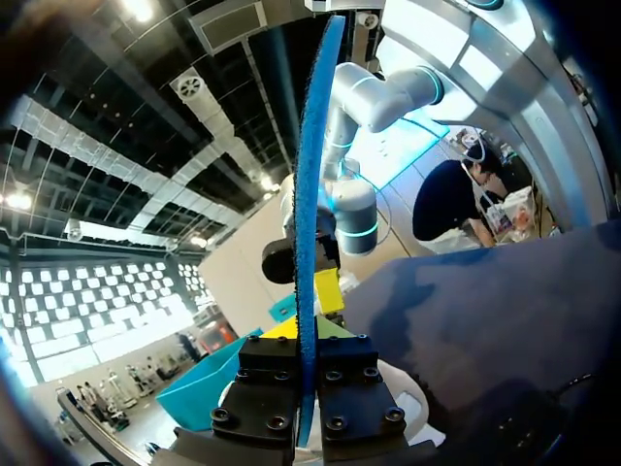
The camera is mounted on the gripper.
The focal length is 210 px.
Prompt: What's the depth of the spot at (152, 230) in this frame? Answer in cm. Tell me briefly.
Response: Measured from the camera, the spot at (152, 230) is 553.0 centimetres away.

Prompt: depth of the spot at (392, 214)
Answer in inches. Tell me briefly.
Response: The range from the camera to the spot at (392, 214) is 84.2 inches.

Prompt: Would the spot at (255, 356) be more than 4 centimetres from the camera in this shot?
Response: Yep.

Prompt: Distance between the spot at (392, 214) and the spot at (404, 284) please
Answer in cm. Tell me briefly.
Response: distance from the spot at (392, 214) to the spot at (404, 284) is roughly 173.4 centimetres

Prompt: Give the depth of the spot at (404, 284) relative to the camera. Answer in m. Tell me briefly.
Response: The range from the camera to the spot at (404, 284) is 0.575 metres.

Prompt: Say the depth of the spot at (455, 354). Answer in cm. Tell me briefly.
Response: Looking through the camera, the spot at (455, 354) is about 19.1 centimetres away.

